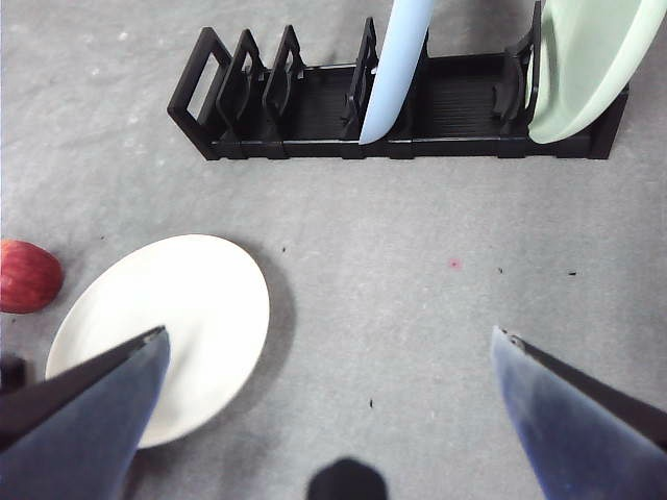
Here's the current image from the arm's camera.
<question>From this vantage point, how far off is the plate rack @ 312,103?</question>
<answer>Depth: 51.4 cm.</answer>
<question>what is distance of the yellow plate @ 177,313 to the camera</question>
<answer>43.8 cm, roughly.</answer>
<question>What is the depth value of the blue plate @ 397,63?</question>
<answer>Its depth is about 32.7 cm.</answer>
<question>The pale green plate @ 583,63 — depth?</question>
<answer>Depth: 38.0 cm.</answer>
